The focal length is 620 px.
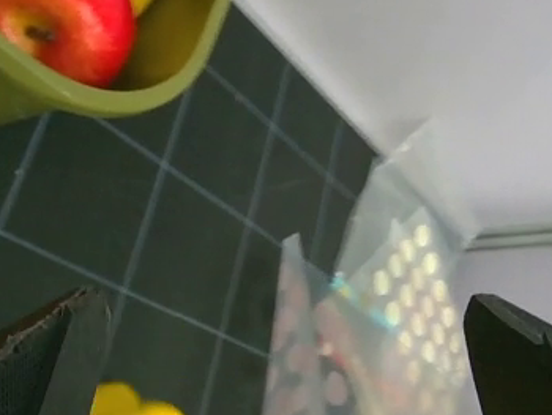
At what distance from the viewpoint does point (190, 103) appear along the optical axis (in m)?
0.535

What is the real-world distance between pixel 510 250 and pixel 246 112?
56.0 centimetres

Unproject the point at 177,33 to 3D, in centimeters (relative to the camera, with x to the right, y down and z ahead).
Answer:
(-5.0, -8.8, 31.9)

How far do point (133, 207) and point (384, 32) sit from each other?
0.321 meters

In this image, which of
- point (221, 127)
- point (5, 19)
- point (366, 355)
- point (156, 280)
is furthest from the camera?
point (366, 355)

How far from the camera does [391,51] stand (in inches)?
25.61

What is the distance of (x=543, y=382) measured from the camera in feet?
0.333

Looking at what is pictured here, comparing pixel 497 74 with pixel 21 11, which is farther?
pixel 497 74

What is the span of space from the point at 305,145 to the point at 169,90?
384 millimetres

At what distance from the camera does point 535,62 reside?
2.049 ft

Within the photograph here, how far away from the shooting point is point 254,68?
60.8 centimetres

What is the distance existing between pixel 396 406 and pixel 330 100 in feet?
1.191

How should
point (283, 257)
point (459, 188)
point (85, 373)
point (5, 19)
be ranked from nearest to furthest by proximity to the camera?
point (85, 373), point (5, 19), point (283, 257), point (459, 188)

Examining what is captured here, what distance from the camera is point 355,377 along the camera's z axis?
66.2 cm

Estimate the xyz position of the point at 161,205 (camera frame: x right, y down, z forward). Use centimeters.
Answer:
(-9.0, -0.1, 49.5)

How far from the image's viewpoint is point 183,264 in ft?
1.660

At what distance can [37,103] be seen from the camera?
0.261 meters

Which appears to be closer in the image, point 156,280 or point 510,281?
point 156,280

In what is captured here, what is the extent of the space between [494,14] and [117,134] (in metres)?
0.365

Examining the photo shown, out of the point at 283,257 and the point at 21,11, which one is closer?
the point at 21,11

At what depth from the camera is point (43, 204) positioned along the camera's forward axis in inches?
16.37

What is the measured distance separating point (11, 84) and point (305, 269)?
1.396ft

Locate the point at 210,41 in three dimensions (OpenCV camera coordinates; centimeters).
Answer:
(-3.2, -8.2, 31.2)
